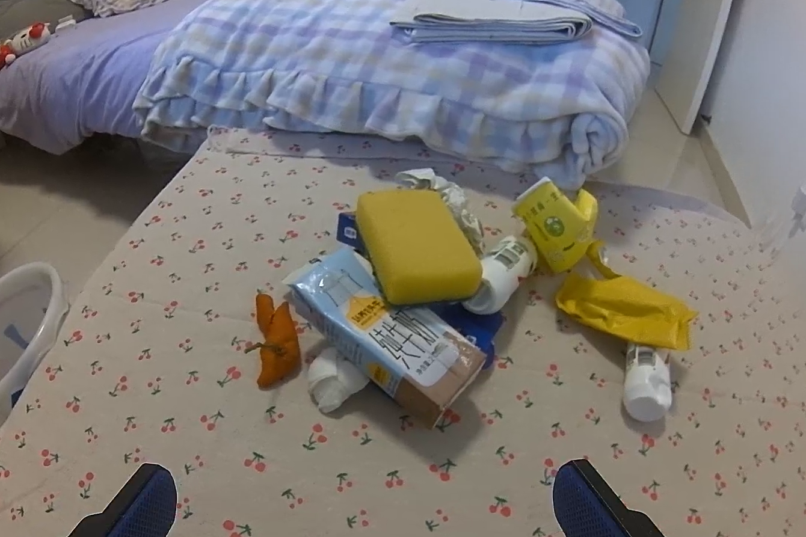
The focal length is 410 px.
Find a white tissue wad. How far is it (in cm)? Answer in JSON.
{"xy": [329, 386], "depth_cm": 26.2}
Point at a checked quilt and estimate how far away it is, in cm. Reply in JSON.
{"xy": [394, 59], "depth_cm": 38.8}
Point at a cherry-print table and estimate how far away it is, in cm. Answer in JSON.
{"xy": [366, 528], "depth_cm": 22.1}
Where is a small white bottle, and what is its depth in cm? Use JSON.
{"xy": [647, 380], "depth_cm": 24.8}
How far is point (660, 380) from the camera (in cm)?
24.9
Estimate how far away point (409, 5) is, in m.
0.39
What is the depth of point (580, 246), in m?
0.30
